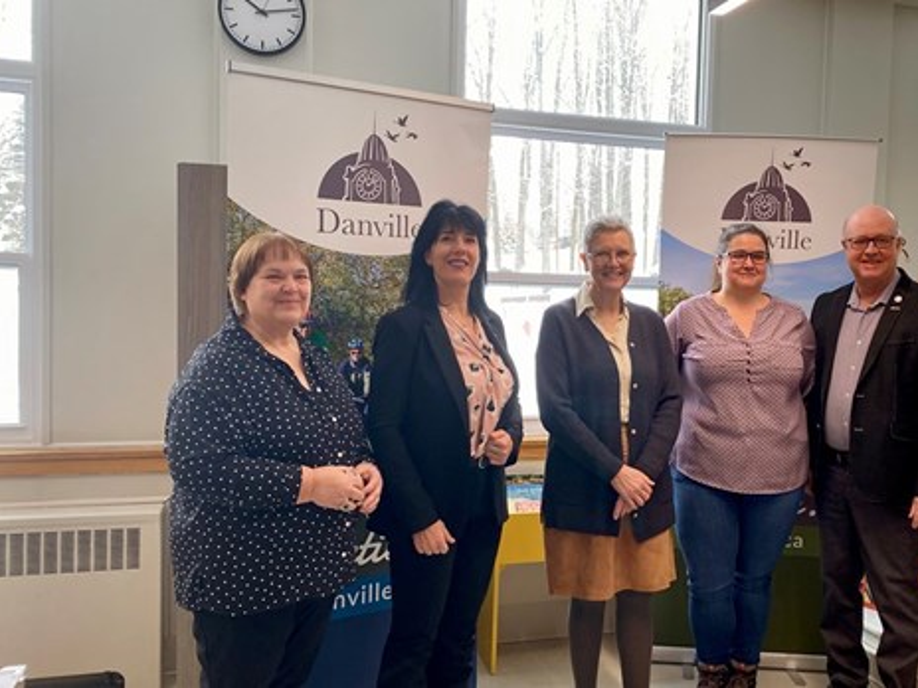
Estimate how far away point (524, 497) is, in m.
3.305
